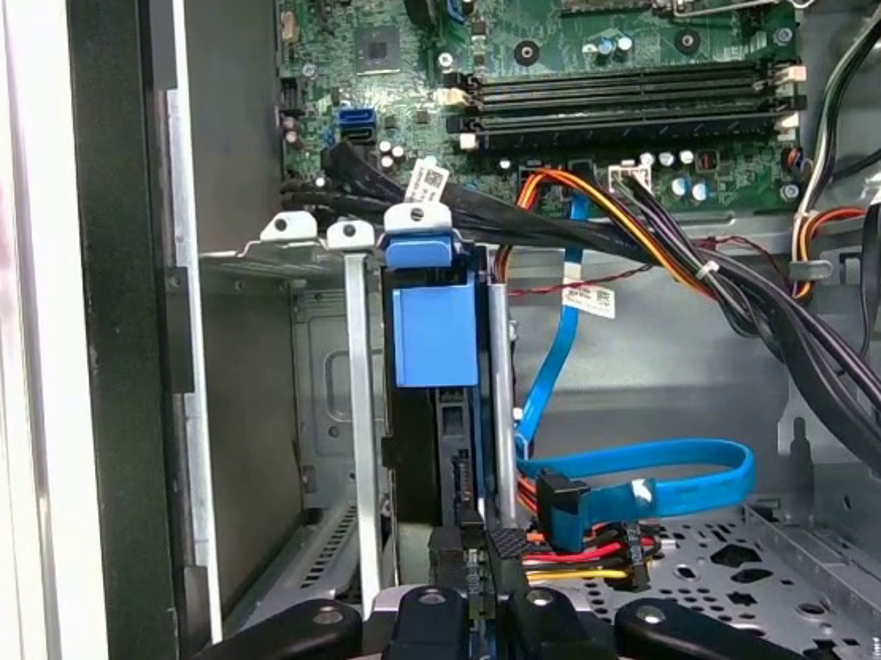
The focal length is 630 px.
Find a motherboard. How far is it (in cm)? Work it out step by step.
Position in the image: (492, 53)
Edges: (280, 69), (802, 69)
Size in pixels = 802 - 280 = 522 px
Actual size ~ 24.0 cm
Depth = focal length * actual size / size in pixels = 630 * 24.0 / 522 = 29.0 cm
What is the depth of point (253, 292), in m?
0.268
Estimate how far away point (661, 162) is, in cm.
28.9
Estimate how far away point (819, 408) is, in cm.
19.7
